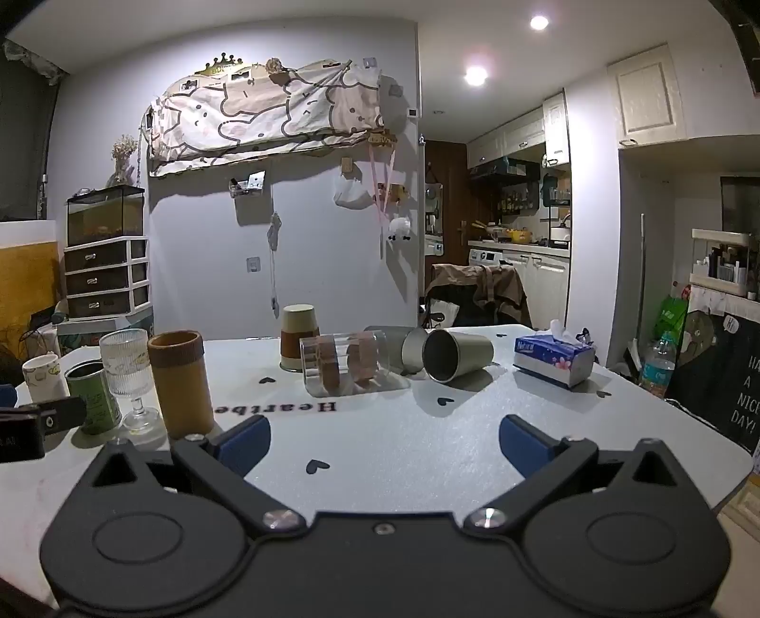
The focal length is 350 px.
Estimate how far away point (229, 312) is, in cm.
132.9
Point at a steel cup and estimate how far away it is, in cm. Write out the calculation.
Location: (457, 355)
Edges: (422, 352), (490, 364)
Apparent span = √((490 - 422)² + (364 - 352)²) = 69 px
Real span ≈ 11.6 cm
Distance from the camera = focal length · real span / apparent span = 350 · 11.6 / 69 = 58.8 cm
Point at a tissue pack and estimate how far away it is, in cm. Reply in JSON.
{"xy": [553, 358], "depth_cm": 51.0}
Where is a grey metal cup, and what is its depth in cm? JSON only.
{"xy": [408, 348], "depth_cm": 56.4}
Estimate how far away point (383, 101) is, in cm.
119.1
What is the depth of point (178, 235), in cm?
120.7
